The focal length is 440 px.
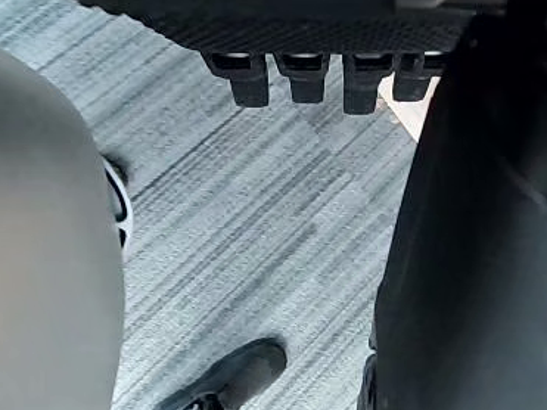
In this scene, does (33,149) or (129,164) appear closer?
(33,149)

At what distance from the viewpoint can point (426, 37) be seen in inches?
2.73

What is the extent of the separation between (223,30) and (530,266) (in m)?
0.061

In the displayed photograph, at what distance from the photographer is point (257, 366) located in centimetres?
60.0

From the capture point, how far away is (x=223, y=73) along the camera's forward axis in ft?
0.416

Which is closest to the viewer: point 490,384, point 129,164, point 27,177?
point 490,384

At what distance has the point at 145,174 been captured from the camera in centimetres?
57.7

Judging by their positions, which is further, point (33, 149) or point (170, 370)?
point (170, 370)

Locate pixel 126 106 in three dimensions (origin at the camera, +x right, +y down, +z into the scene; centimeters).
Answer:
(-18.1, -12.3, 56.6)

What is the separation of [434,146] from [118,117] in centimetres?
56.2

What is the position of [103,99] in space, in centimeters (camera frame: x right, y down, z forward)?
(-20.5, -13.0, 56.1)

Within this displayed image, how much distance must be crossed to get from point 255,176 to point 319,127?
11.6 centimetres

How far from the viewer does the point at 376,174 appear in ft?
2.128

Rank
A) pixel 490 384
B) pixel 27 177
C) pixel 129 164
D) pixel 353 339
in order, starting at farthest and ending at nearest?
pixel 353 339, pixel 129 164, pixel 27 177, pixel 490 384

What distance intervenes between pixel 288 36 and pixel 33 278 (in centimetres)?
10.1

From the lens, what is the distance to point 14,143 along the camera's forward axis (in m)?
0.132

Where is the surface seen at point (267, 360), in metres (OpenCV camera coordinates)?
(-0.006, 0.207, 0.608)

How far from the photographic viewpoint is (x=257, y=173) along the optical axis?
1.996ft

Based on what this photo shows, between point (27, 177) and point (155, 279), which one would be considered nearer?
point (27, 177)

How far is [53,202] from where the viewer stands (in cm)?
14.1

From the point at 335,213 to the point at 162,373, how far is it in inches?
12.15

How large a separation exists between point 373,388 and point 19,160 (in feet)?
0.372

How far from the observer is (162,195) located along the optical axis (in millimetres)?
584
